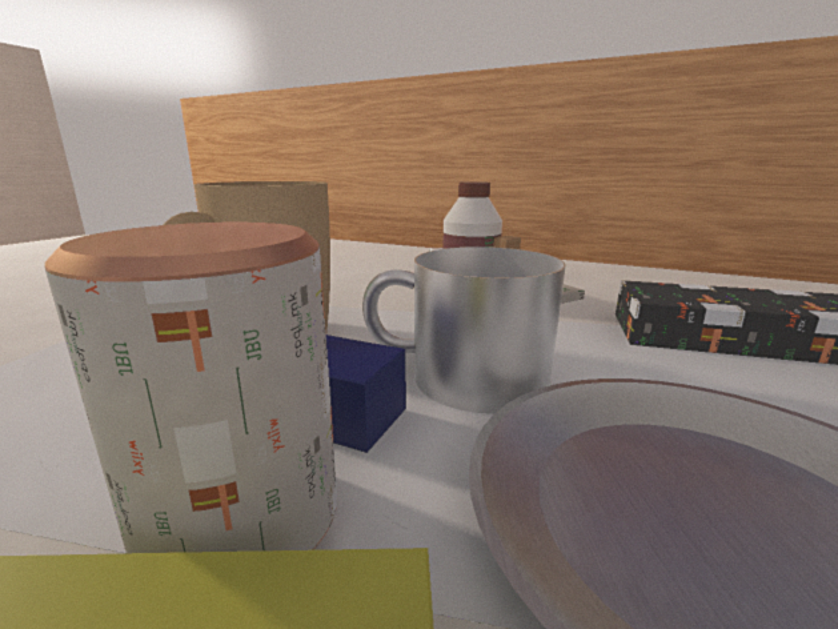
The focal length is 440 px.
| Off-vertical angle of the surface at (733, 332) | 0° |
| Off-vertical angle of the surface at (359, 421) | 0° |
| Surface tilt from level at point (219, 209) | 90° |
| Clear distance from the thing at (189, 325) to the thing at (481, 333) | 3.3 in |
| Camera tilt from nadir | 71° |
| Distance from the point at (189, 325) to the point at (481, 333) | 5.9 in |
